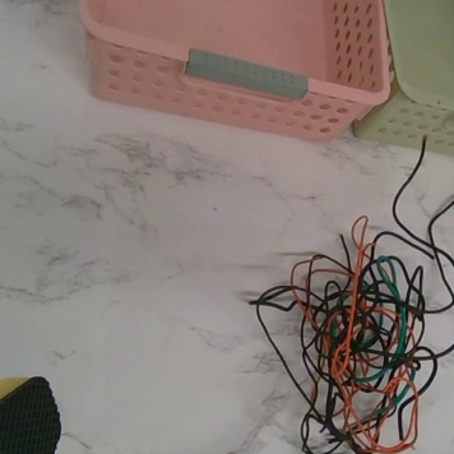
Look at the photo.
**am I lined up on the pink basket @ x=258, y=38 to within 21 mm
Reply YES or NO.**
NO.

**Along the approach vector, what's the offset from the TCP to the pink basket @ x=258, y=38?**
Something like 39.7 cm.

